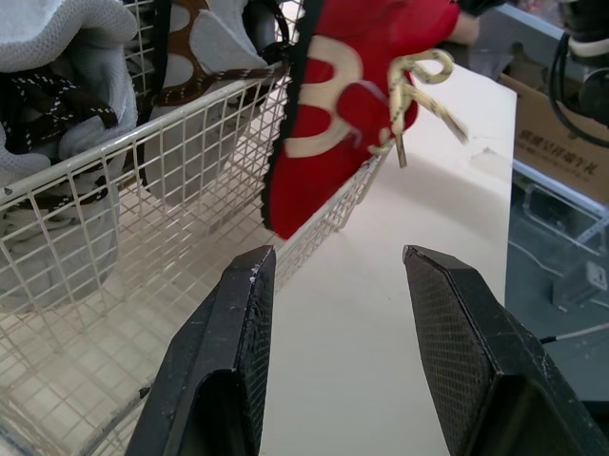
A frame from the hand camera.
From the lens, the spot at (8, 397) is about 19 cm away.
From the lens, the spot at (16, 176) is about 12 cm away.
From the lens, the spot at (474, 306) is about 7 cm away.
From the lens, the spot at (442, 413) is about 8 cm away.
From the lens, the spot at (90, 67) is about 14 cm away.
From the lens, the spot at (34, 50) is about 11 cm away.
